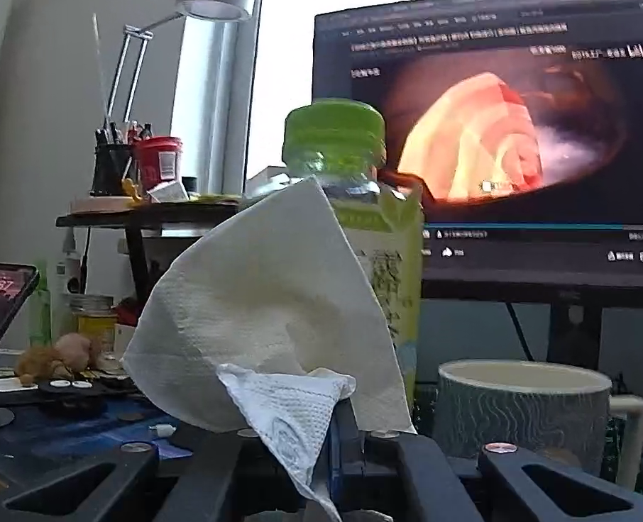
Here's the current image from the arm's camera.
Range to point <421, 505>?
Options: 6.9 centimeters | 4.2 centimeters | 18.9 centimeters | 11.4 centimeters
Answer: 6.9 centimeters
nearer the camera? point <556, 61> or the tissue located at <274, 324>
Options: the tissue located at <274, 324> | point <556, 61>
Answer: the tissue located at <274, 324>
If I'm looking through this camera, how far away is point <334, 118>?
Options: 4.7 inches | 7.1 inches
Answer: 7.1 inches
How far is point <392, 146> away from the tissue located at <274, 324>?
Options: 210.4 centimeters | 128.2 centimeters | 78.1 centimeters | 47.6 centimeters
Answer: 47.6 centimeters
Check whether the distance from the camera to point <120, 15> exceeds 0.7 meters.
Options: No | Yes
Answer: Yes
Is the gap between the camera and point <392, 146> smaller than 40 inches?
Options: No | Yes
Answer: Yes
